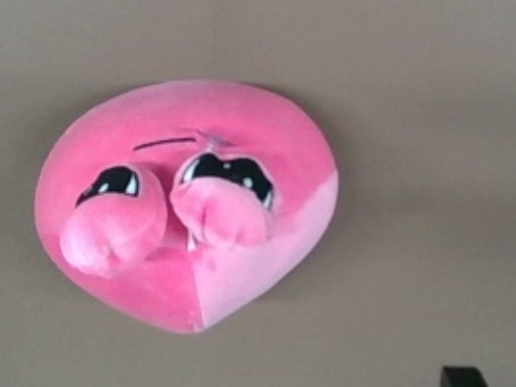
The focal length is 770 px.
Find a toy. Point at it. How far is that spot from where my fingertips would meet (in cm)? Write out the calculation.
Where the fingertips would meet: at (225, 385), depth ~ 16.4 cm
Toy: at (184, 192), depth ~ 37.1 cm
Ahead = object depth - fingertip depth = 37.1 - 16.4 = 20.7 cm
Right of the fingertips ~ -3.3 cm
Down from the fingertips ~ -1.9 cm
Total distance = sqrt(ahead**2 + right**2 + down**2) = sqrt(20.7**2 + (-3.3)**2 + (-1.9)**2) = 21.0 cm
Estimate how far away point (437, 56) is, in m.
0.534
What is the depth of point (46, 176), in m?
0.456
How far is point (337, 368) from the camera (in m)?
0.583
